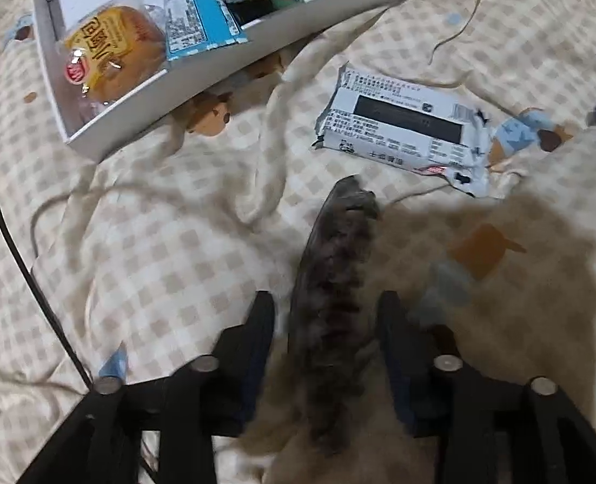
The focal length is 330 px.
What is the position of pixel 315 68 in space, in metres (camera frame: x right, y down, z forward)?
(0.009, -0.104, 0.181)

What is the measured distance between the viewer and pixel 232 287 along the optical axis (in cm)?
14.0

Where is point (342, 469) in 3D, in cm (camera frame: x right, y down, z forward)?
(1.3, 7.6, 9.1)

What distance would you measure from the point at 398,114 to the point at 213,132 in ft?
0.35

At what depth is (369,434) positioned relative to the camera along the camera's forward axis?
0.09 meters

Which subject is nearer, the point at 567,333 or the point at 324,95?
the point at 567,333

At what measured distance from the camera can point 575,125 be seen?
0.444 ft

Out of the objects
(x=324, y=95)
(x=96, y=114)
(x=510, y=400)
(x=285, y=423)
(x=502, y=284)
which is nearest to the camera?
(x=510, y=400)

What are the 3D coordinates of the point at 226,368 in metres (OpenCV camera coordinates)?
(-0.019, 0.033, 0.081)

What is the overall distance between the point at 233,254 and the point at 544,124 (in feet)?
0.62

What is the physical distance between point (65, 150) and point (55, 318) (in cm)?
9.4

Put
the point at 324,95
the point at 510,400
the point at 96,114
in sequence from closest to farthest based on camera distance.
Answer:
the point at 510,400
the point at 96,114
the point at 324,95

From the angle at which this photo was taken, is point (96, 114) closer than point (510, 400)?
No

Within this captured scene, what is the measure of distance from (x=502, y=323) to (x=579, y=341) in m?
0.03

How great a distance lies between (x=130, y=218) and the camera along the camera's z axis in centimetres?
14.1

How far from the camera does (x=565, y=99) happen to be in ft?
0.45

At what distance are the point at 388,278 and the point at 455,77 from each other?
0.13 meters

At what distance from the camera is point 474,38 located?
0.542 ft

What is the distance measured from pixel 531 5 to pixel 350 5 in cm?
12.3

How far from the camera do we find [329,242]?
0.15 meters

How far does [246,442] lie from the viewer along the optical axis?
0.12 metres

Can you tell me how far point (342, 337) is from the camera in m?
0.12

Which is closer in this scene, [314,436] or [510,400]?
[510,400]
